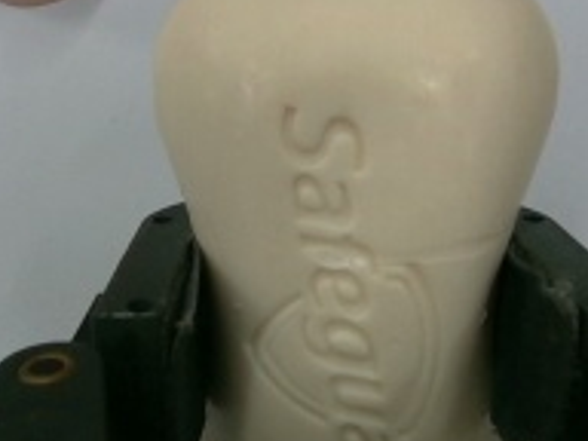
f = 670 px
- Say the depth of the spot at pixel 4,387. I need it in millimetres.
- 65 mm
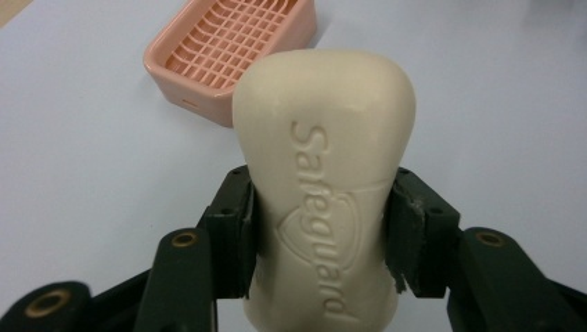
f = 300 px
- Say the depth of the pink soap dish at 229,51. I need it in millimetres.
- 221 mm
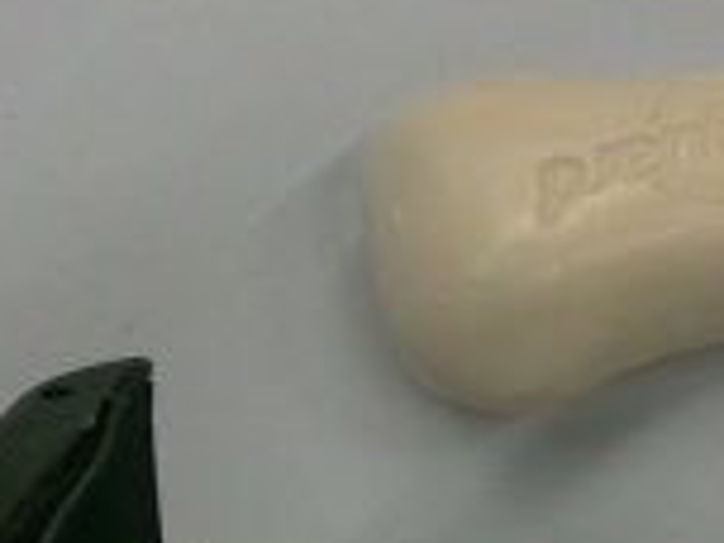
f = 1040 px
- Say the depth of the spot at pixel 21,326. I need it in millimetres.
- 158 mm
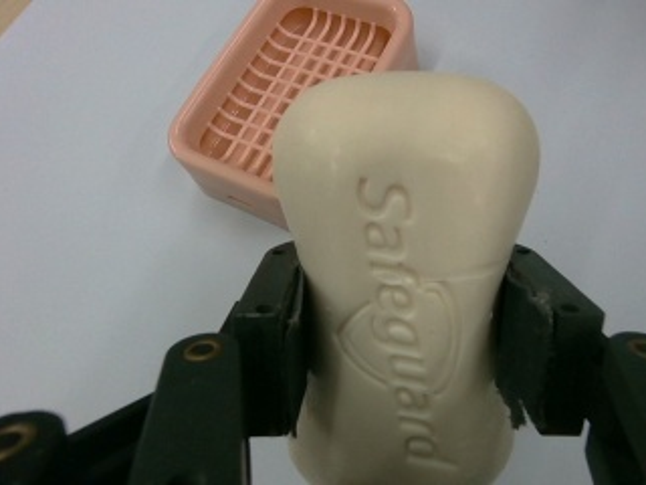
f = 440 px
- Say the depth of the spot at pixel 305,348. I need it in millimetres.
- 90 mm
